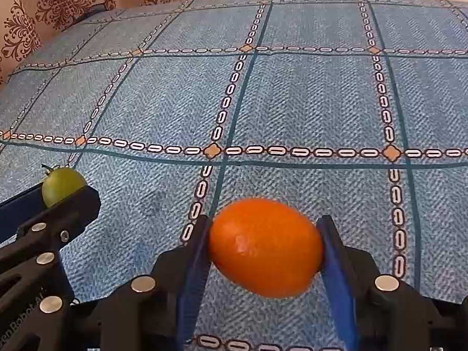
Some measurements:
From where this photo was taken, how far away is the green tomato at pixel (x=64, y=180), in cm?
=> 14.6 cm
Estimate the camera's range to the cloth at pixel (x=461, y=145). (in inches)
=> 7.8 in
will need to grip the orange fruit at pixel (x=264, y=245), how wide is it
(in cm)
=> 3.9 cm
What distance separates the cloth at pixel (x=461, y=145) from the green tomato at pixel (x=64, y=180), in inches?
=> 10.1 in
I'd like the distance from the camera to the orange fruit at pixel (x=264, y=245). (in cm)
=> 9.7 cm
